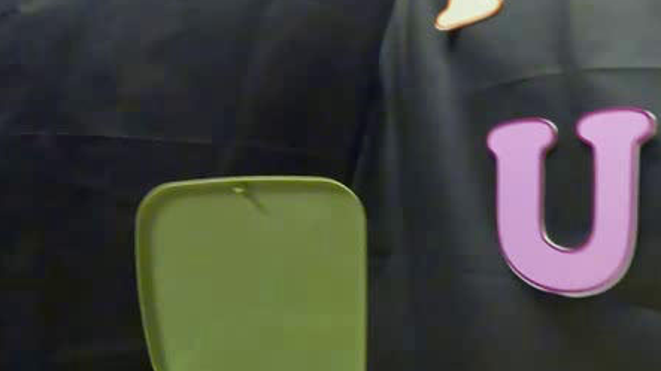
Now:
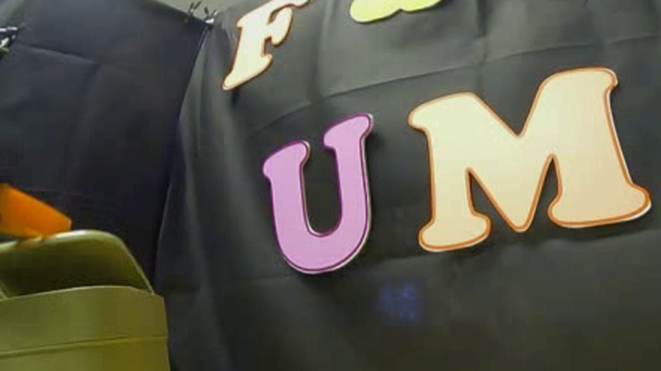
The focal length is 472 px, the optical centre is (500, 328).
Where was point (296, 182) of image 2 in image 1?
[533, 171]
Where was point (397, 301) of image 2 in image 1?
[643, 358]
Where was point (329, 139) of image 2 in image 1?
[586, 129]
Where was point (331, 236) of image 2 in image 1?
[576, 255]
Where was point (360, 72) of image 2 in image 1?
[631, 45]
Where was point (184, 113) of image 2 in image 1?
[385, 49]
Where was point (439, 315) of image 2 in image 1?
out of view
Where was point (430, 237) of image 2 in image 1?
out of view
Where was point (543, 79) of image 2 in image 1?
out of view
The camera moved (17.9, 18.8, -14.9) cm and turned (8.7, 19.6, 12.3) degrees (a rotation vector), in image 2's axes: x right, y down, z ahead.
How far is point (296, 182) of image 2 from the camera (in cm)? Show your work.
In image 1: (533, 171)
Lens distortion: too large to triangulate
Depth ≈ 87.1 cm
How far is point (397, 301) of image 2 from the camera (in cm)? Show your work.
In image 1: (643, 358)
Lens distortion: too large to triangulate
Depth ≈ 80.8 cm
